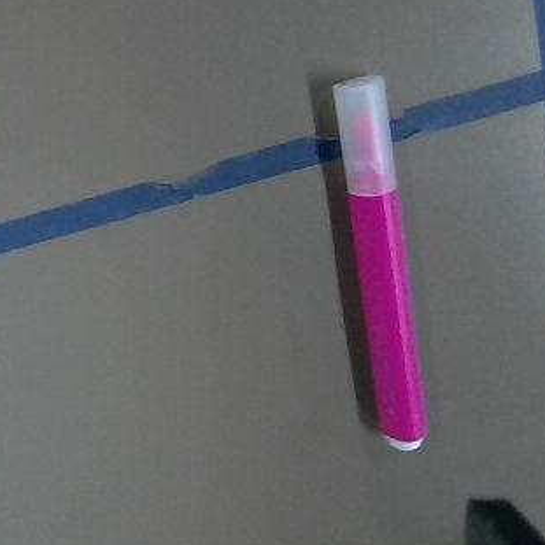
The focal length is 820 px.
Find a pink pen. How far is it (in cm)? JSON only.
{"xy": [361, 99], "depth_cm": 24.8}
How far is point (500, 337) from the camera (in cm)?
29.0
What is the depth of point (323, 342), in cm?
28.4
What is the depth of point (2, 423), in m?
0.282
